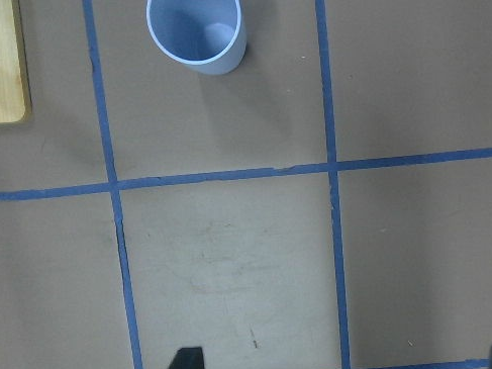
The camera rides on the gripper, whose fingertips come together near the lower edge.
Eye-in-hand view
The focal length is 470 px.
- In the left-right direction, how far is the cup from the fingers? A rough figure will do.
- left by 0.13 m
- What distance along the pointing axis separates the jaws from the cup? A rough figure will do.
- about 0.37 m
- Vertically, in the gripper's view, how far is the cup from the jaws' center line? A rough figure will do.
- up by 0.18 m
